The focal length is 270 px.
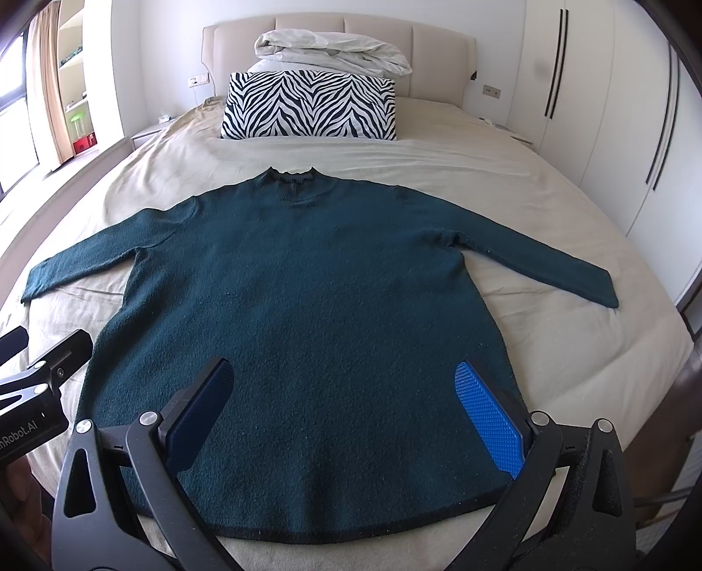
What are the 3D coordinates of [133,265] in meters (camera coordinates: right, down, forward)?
(-0.301, -0.022, 0.301)

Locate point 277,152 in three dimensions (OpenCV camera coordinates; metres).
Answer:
(-0.170, -0.337, 0.640)

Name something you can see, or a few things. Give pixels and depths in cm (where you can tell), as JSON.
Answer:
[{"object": "bed", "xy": [549, 342], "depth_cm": 27.5}, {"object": "padded headboard", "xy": [442, 48]}]

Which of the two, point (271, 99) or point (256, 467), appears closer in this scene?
point (256, 467)

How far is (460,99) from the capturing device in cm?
164.5

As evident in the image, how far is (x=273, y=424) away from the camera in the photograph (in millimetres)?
202

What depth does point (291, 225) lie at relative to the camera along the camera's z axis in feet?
1.280

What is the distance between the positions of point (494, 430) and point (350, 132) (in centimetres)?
89.0

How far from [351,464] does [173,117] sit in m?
2.463

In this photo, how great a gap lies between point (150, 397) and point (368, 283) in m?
0.272

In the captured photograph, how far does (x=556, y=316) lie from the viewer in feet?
1.002

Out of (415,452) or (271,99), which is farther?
(271,99)

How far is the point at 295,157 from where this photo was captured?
0.613 m

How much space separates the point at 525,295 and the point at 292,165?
0.542 m

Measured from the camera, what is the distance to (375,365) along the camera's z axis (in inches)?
9.64

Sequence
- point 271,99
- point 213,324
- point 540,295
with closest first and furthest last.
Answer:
point 213,324 → point 540,295 → point 271,99

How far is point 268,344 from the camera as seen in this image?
0.258 meters

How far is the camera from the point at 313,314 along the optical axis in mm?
287
